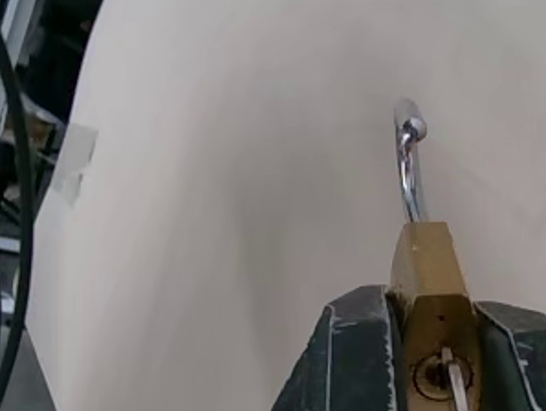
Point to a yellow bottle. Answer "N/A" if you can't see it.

N/A

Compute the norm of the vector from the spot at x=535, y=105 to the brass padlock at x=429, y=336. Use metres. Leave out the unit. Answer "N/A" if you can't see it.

0.099

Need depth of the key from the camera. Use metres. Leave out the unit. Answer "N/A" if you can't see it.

0.091

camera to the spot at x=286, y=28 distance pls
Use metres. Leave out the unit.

0.311

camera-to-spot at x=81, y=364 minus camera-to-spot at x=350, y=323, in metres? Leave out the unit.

0.354

